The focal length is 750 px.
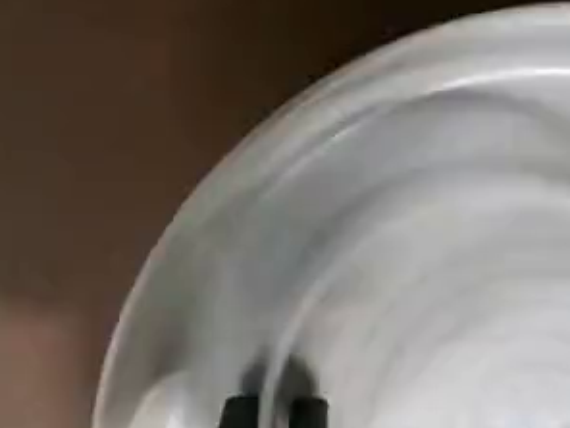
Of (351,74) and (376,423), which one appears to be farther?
(376,423)

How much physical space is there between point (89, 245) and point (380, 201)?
6.1 centimetres

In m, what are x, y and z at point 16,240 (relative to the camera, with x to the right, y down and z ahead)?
(-0.055, 0.005, 0.156)

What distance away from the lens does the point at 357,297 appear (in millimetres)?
158

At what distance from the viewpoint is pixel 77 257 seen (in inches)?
6.20

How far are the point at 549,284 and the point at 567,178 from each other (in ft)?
0.076

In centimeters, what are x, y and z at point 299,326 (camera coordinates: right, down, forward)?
(0.3, 2.4, 16.0)

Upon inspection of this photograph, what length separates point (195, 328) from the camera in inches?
6.13

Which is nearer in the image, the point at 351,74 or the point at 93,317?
the point at 351,74

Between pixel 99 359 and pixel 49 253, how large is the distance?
0.083 feet

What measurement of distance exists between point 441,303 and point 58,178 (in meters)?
0.084

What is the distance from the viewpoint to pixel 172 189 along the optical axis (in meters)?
0.155

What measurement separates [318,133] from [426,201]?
0.027 meters

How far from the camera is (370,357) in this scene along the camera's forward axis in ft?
0.530

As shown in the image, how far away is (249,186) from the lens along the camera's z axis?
14.6 cm

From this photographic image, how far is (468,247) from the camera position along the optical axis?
0.156 meters

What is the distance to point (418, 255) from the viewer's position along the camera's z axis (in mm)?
156

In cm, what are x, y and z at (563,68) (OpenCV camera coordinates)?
(5.5, -2.9, 14.3)

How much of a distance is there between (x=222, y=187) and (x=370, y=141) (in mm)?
31

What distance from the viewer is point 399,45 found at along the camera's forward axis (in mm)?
138
